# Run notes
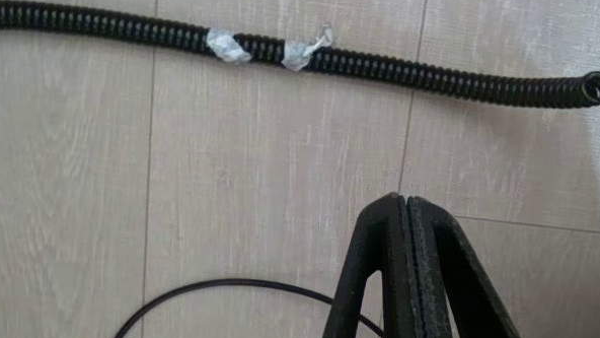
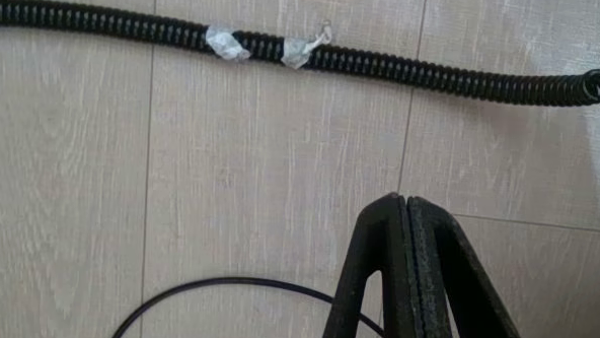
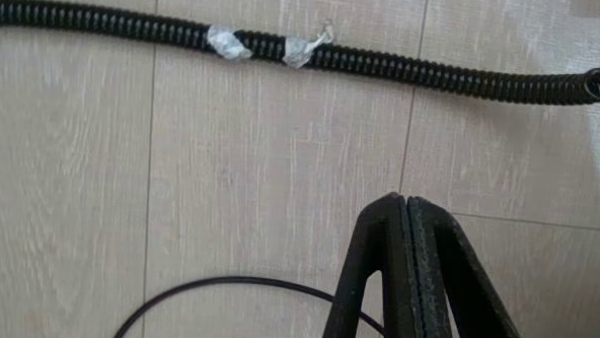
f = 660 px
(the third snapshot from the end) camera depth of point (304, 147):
22in
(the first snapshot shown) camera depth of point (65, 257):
22in
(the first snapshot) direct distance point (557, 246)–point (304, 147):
9in
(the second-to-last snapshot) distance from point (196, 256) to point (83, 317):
5in
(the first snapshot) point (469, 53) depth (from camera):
21in
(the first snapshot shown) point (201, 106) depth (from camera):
21in
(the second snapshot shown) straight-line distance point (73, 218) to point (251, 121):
7in
